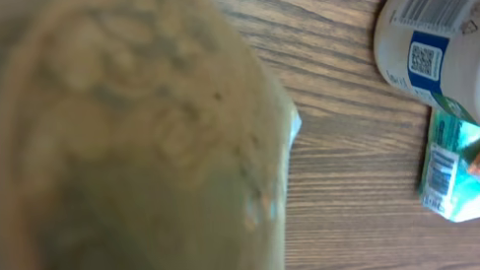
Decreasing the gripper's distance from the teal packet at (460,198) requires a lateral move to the right.
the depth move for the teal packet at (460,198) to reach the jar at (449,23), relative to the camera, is closer
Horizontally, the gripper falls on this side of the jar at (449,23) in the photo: left
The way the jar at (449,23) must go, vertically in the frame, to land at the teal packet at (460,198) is down.
